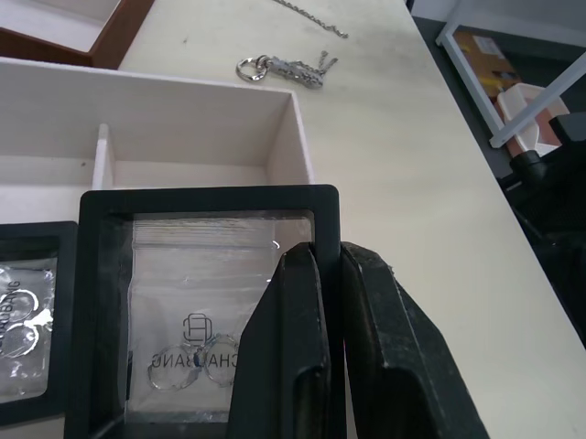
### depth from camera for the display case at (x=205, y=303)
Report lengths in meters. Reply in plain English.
The camera is separated from the display case at (x=205, y=303) by 0.10 meters.

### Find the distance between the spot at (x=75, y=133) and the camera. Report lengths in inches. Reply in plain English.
From where the picture was taken, the spot at (x=75, y=133) is about 6 inches away.

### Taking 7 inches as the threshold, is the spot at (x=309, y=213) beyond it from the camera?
No.

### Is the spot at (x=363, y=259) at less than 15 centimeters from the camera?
Yes.

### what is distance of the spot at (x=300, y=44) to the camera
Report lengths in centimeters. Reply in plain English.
The distance between the lens and the spot at (x=300, y=44) is 28 centimeters.

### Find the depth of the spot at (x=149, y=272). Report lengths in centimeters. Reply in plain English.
Looking through the camera, the spot at (x=149, y=272) is about 10 centimeters away.

